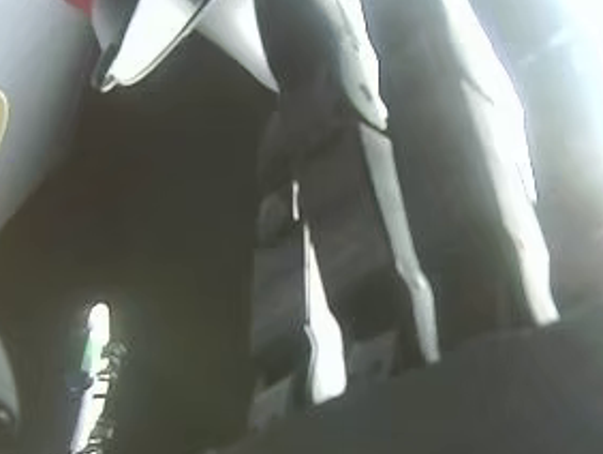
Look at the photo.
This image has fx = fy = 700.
Seen from the camera, pixel 41,260 lies at a depth of 84.5 cm.
Pixel 144,217 lies at roughly 84.2 cm from the camera.
The z-distance from the camera to pixel 37,283 is 84.2 cm.
Pixel 37,283 lies at a distance from pixel 208,249 of about 19.9 cm.
The range from the camera to pixel 184,76 is 83.5 cm.
Relative to the camera, pixel 208,249 sits at a depth of 83.0 cm.
From the lens, pixel 48,228 is about 85.0 cm away.
The camera is separated from pixel 163,84 by 83.9 cm.
